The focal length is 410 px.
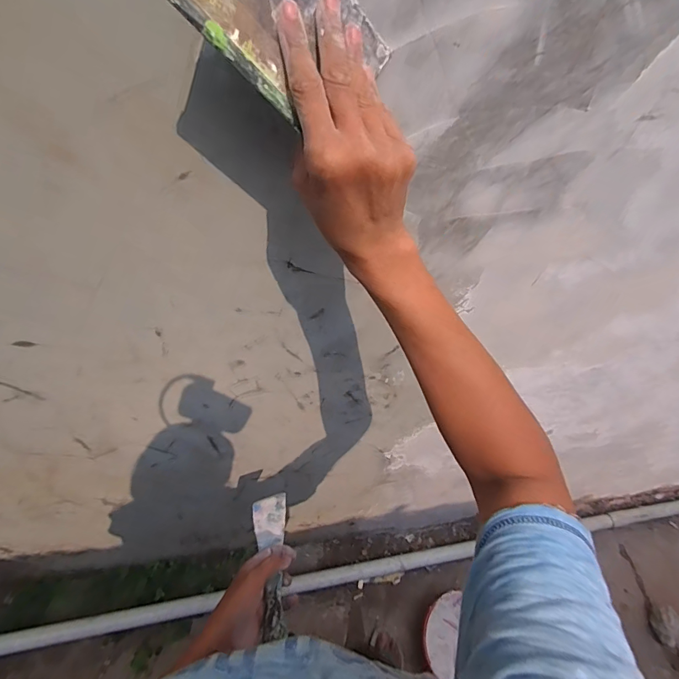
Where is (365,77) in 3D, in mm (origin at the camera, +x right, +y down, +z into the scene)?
(17, -167, 262)

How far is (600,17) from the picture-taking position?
0.935 ft

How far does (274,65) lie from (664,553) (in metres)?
1.918

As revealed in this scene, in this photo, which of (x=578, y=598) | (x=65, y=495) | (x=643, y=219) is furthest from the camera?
(x=65, y=495)

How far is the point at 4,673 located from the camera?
3.505 ft

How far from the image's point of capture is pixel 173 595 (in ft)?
4.116

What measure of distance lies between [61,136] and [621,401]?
3.225 feet

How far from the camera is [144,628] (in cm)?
120.6

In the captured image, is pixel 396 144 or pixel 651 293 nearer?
pixel 396 144

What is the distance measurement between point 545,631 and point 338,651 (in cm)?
15.9

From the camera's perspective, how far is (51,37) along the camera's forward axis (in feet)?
0.820

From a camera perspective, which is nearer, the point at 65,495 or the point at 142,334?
the point at 142,334

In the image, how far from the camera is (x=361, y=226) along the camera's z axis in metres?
0.275

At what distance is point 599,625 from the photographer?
0.747 feet

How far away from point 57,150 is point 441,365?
1.054 ft

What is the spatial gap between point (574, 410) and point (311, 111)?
815mm

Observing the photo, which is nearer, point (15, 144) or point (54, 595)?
point (15, 144)

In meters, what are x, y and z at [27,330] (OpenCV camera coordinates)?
(-0.328, -0.010, 0.435)

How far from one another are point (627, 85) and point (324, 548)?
1.423 m

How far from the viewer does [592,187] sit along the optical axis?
0.400 metres

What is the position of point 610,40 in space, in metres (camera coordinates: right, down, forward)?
(0.195, -0.215, 0.297)

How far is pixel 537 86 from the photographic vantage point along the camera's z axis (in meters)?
0.317

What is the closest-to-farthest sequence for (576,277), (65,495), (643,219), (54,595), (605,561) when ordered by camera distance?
1. (643,219)
2. (576,277)
3. (65,495)
4. (54,595)
5. (605,561)
